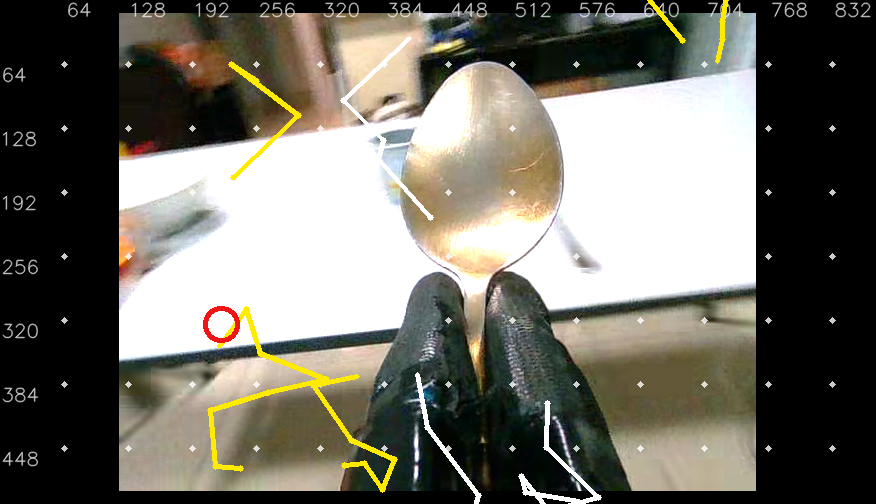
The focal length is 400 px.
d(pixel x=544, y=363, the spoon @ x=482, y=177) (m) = 0.063
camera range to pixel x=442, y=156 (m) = 0.119
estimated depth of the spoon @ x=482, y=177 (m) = 0.116
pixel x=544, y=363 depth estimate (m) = 0.066
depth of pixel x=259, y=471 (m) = 0.905
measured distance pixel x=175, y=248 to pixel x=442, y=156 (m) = 0.487
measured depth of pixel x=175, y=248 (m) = 0.485
